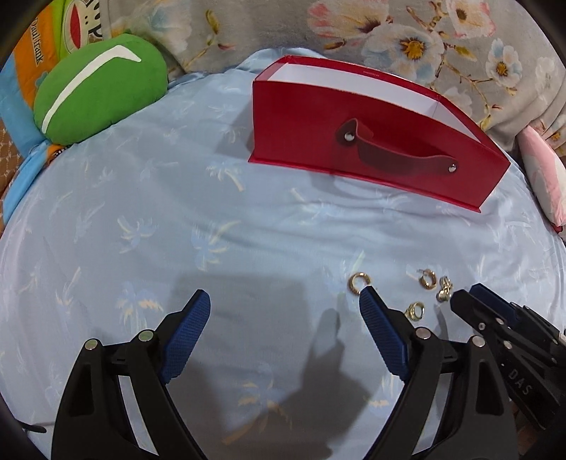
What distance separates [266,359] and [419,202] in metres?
0.219

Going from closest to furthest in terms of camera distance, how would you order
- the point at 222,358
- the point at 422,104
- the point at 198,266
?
the point at 222,358, the point at 198,266, the point at 422,104

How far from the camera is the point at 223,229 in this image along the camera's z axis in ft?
0.560

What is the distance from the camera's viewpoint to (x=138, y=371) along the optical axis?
4.8cm

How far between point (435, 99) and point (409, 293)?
1.354 feet

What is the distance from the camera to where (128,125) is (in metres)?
0.292

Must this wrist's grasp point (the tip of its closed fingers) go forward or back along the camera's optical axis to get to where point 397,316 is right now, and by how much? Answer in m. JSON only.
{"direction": "back", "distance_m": 0.049}

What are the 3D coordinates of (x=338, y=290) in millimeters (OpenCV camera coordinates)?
(39, 43, 144)

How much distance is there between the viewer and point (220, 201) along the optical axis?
0.190 meters

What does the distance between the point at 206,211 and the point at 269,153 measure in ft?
0.308

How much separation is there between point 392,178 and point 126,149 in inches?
14.05

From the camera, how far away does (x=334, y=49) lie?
376 mm

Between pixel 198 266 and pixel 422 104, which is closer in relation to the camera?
pixel 198 266

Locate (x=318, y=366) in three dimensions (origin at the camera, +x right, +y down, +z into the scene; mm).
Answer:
(21, 83, 112)

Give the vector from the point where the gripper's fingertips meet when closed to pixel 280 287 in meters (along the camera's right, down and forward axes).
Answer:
(-0.002, 0.005, 0.013)

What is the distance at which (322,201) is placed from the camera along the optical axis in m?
0.197

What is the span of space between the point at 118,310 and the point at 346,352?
0.162 m

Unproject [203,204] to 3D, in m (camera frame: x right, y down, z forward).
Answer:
(-0.071, -0.022, 0.186)

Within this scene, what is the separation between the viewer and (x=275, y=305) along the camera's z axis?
0.136 metres

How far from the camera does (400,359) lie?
0.203ft

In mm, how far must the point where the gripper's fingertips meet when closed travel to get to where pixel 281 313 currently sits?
19

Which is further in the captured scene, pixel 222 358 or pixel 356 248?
pixel 356 248

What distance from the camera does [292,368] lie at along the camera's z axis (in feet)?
0.364

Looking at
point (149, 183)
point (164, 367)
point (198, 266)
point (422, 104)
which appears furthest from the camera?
point (422, 104)

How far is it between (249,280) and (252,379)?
6.7 centimetres

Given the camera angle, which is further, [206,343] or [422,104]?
[422,104]

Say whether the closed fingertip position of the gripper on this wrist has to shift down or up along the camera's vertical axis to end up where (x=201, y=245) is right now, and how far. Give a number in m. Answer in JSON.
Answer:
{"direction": "up", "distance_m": 0.023}
